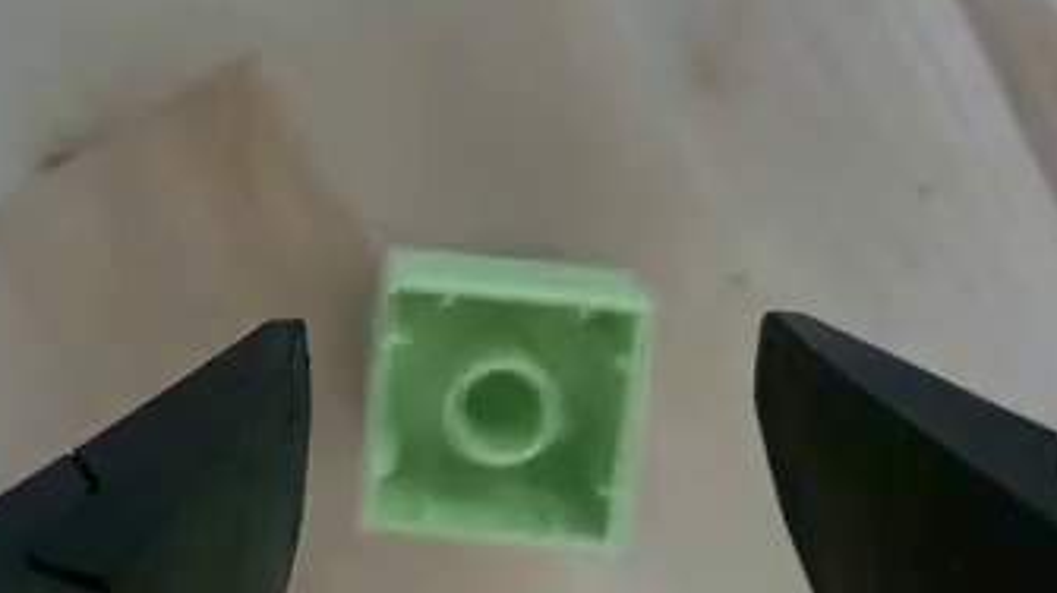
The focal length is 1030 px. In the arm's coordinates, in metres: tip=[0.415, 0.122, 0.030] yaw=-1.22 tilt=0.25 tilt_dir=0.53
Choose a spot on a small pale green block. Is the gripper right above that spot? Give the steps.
Small pale green block: pixel (512, 405)
Where the gripper would land: (550, 337)
Error right in the picture ~ -0.004 m
Error up in the picture ~ -0.009 m
Picture right, in the arm's axes = (cos(yaw), sin(yaw)) = (cos(-1.22), sin(-1.22)) = (0.344, -0.939)
Picture up, in the arm's axes = (-sin(yaw), cos(yaw)) = (0.939, 0.344)
Move = error right * picture right + error up * picture up = -0.004 * (0.344, -0.939) + (-0.009) * (0.939, 0.344) = (-0.010, 0.001) m
Target = tip + move = (0.415, 0.122) + (-0.010, 0.001) = (0.405, 0.123) m
Distance to move = sqrt((-0.010)**2 + 0.001**2) = 0.010 m
Lined up (within 0.02 m)? 0.010 < 0.02, so yes
